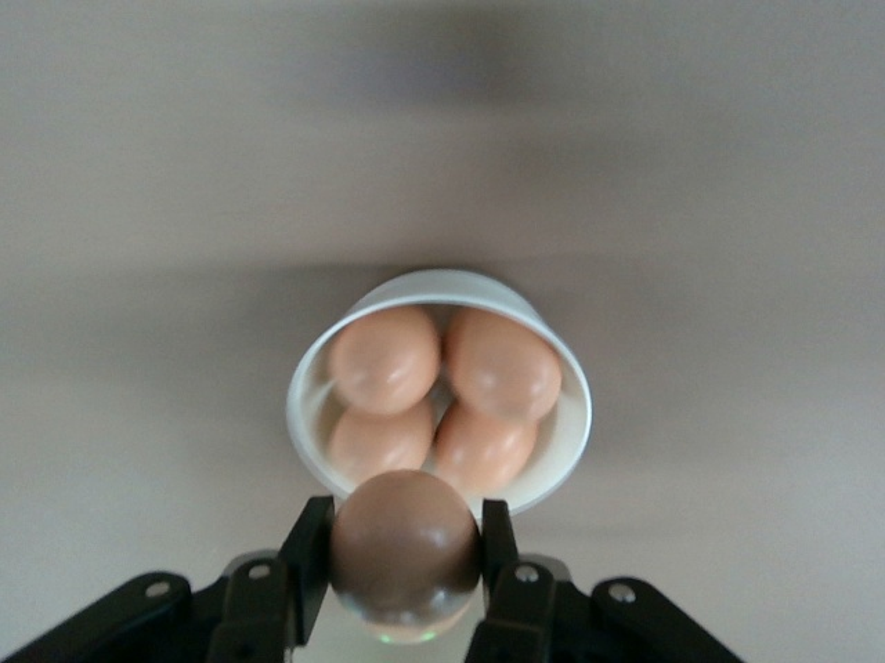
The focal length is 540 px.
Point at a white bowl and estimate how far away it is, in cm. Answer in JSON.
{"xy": [440, 290], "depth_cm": 19.9}
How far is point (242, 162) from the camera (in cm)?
20.6
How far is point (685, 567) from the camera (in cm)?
34.1
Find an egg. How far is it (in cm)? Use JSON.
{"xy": [385, 352], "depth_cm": 19.4}
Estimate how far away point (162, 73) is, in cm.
19.0
